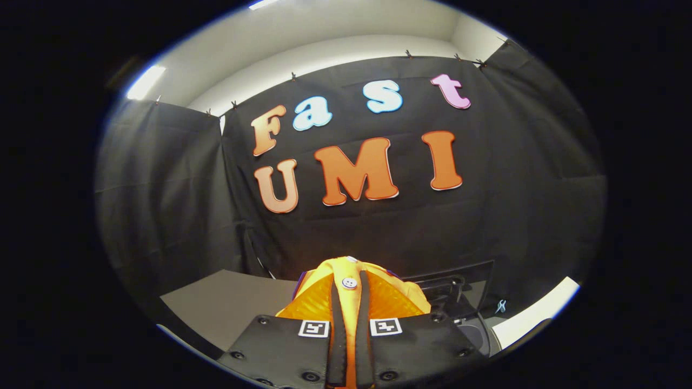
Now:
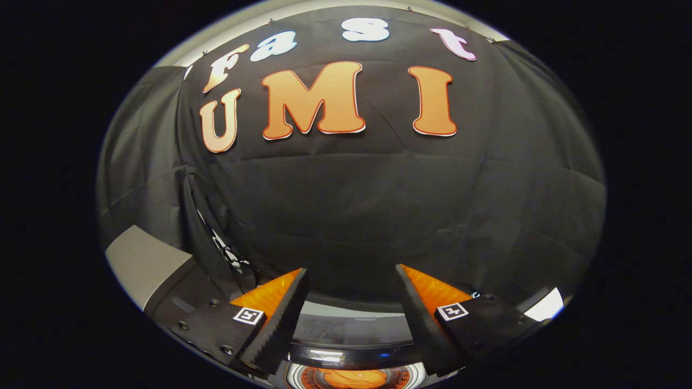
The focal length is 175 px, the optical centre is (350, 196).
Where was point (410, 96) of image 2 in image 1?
[425, 161]
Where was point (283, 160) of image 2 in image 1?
[341, 220]
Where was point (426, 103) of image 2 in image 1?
[438, 165]
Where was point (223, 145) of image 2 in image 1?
[285, 207]
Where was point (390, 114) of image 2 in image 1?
[414, 180]
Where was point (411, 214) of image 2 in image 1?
[438, 248]
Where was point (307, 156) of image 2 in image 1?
[358, 216]
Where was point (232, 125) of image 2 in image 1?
[293, 192]
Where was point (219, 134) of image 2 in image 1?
[280, 198]
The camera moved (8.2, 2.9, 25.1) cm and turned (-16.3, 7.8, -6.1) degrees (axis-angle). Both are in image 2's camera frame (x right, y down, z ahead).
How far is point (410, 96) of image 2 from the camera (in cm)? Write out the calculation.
In image 1: (425, 161)
Lens distortion: too large to triangulate
Depth ≈ 46.6 cm
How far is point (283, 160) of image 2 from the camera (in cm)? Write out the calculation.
In image 1: (341, 220)
Lens distortion: too large to triangulate
Depth ≈ 60.1 cm
